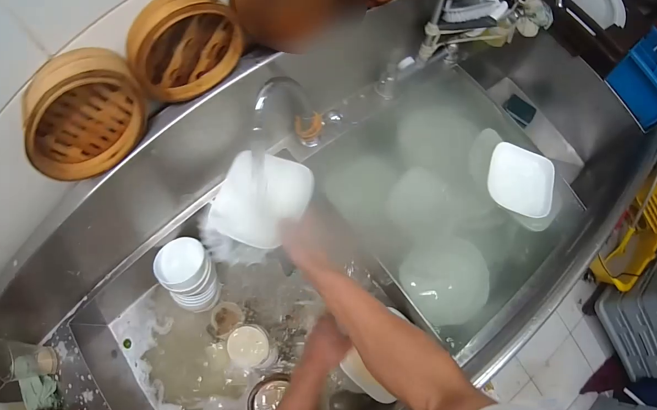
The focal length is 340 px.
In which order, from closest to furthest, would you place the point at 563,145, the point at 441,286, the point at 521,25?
the point at 441,286
the point at 521,25
the point at 563,145

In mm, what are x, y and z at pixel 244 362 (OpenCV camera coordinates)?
(-177, 327, 643)

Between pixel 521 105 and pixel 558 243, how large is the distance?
2.041ft

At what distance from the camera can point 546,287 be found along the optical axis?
1.795ft

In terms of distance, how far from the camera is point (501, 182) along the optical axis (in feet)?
2.013

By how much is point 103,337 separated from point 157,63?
67.4 cm

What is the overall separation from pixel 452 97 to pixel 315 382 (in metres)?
0.633

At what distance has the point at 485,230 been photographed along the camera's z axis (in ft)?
2.098

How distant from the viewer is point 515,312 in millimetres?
529

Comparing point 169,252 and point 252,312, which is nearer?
point 169,252

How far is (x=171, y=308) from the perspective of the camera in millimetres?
699

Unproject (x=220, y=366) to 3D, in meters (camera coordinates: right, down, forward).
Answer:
(-0.231, 0.338, 0.637)

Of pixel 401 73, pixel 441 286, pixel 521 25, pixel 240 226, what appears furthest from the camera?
pixel 521 25

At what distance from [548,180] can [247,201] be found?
598 mm

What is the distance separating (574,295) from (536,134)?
883 millimetres

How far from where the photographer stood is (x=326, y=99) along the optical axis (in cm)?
64.0

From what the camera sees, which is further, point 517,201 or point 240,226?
point 517,201

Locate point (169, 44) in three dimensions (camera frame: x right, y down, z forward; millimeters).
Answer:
(-192, -201, 350)

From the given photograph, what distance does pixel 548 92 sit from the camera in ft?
3.024

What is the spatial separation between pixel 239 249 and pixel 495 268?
0.497m

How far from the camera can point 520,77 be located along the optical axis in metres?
0.991

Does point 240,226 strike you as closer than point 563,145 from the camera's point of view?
Yes

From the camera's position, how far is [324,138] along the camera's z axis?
648 millimetres
